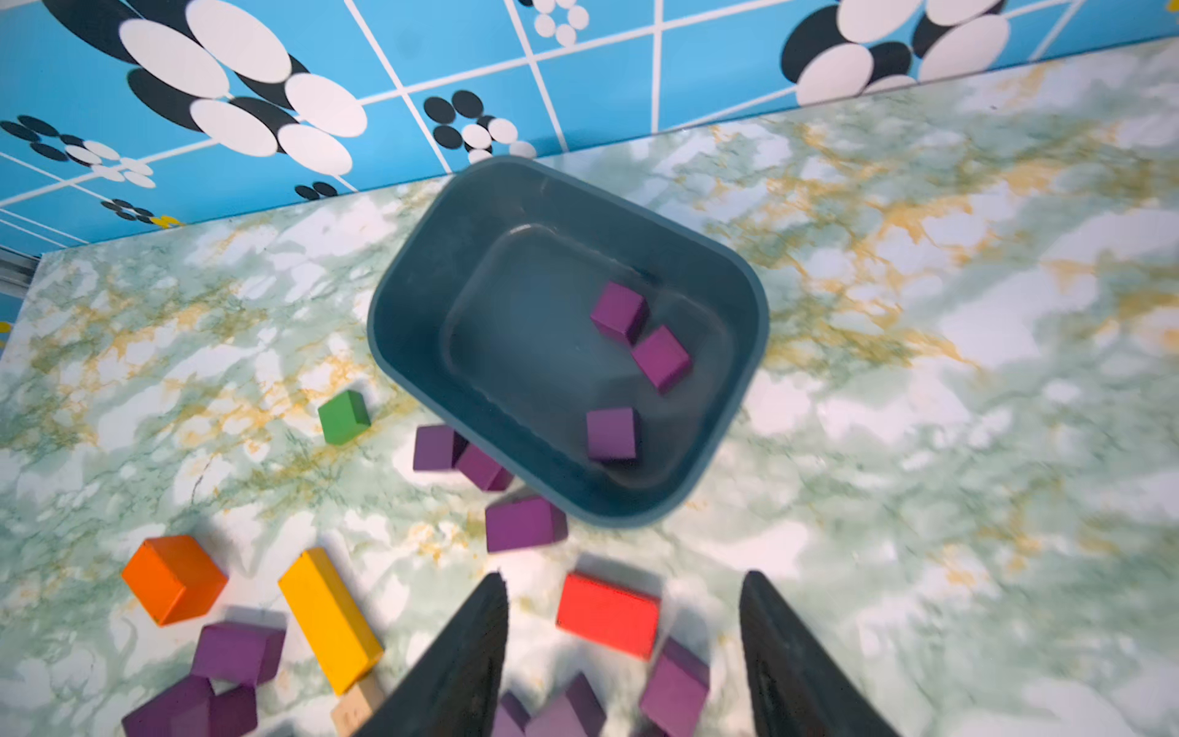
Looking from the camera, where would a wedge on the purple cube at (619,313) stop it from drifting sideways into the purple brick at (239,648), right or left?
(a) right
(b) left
b
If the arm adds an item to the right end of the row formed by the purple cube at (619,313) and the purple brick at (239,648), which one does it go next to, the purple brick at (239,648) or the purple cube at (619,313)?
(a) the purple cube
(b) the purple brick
a
